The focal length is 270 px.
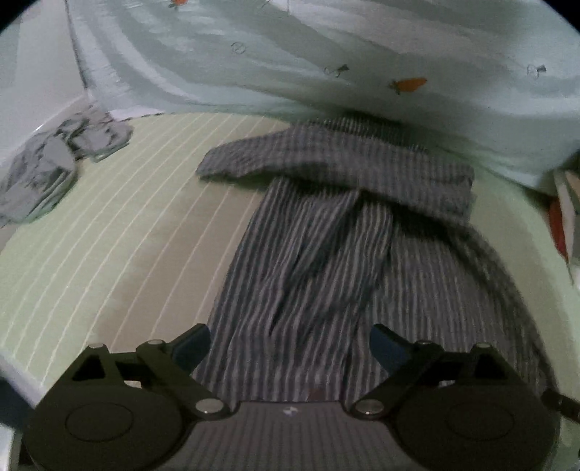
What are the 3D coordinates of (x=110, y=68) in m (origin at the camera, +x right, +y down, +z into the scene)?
(-0.478, -0.521, 0.466)

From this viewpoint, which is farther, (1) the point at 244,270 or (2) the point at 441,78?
(2) the point at 441,78

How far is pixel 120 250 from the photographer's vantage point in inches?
11.54

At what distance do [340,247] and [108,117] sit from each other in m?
0.737

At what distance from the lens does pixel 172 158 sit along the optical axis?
42.5 cm

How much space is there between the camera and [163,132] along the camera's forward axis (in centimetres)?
49.7

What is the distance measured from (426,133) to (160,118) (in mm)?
620

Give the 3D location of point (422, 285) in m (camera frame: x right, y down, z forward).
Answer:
(0.153, 0.026, 0.283)

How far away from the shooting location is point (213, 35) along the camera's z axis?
1.244 feet

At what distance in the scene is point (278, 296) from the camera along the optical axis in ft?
0.806

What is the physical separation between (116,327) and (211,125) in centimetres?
45.6

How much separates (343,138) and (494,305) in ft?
1.069

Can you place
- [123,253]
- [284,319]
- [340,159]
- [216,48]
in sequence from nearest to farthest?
[284,319]
[123,253]
[340,159]
[216,48]

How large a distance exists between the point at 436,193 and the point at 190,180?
0.365 meters

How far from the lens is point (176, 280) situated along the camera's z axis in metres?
0.273

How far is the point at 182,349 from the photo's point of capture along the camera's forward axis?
0.335ft

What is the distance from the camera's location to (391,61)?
334 millimetres

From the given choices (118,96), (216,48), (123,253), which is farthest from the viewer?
(118,96)

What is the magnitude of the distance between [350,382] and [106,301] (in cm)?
26.4

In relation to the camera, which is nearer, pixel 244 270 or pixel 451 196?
pixel 244 270

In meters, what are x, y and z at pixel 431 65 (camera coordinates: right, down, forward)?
(0.237, -0.327, 0.314)

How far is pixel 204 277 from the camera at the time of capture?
27.8 cm

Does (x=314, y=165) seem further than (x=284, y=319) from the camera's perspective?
Yes
